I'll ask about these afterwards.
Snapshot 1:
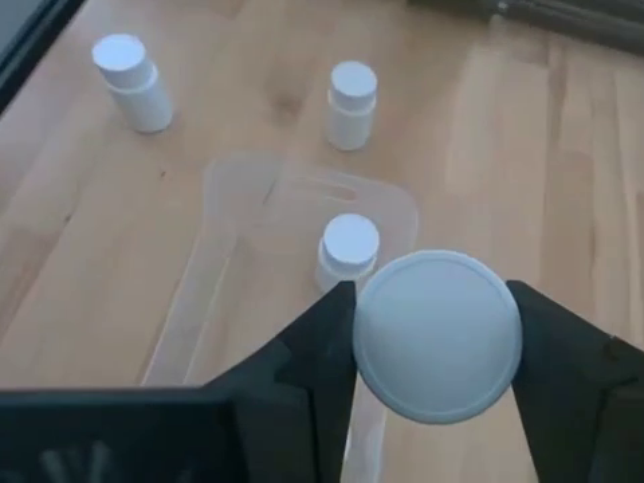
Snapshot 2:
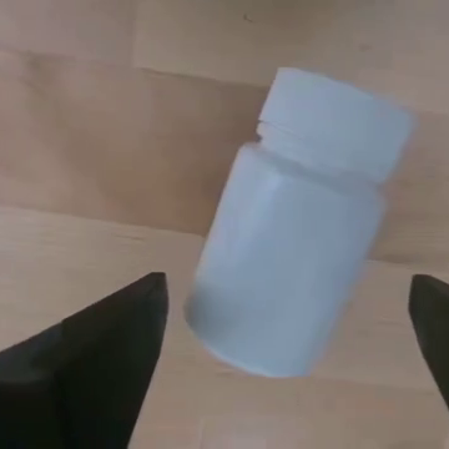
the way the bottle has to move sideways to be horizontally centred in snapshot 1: right.
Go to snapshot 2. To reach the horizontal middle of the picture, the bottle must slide left.
